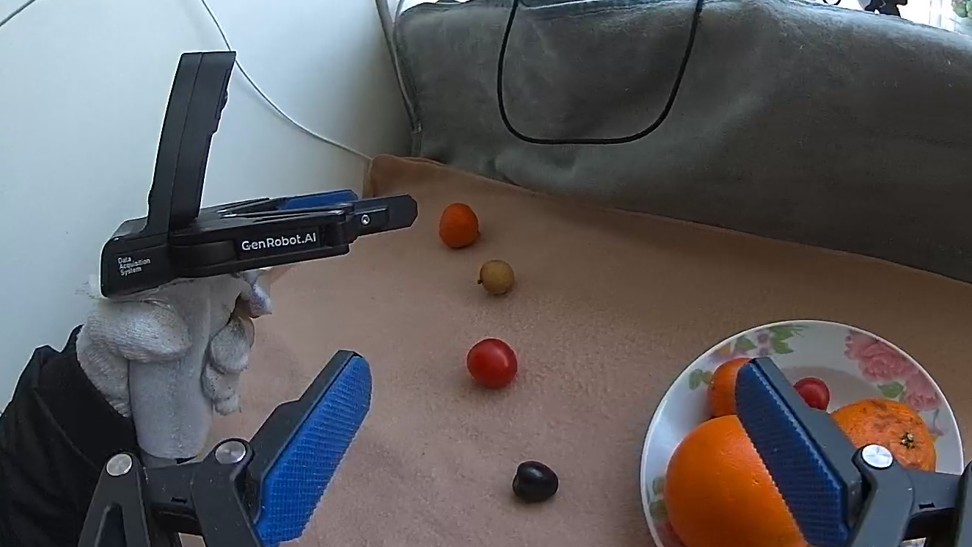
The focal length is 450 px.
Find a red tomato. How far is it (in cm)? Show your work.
Pixel: (491, 362)
Edges: (474, 345), (511, 382)
Span in the image = sqrt((511 - 474)^2 + (382 - 345)^2) = 52 px
Actual span ≈ 3.3 cm
Depth = focal length * actual span / span in the image = 450 * 3.3 / 52 = 28.6 cm
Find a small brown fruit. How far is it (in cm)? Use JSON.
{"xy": [495, 275], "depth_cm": 34.7}
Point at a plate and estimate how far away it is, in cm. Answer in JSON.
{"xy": [858, 365], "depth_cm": 21.5}
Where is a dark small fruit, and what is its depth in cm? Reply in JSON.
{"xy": [536, 481], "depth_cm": 21.0}
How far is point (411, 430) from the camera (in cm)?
26.2
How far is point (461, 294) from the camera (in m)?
0.366
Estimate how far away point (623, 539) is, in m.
0.187
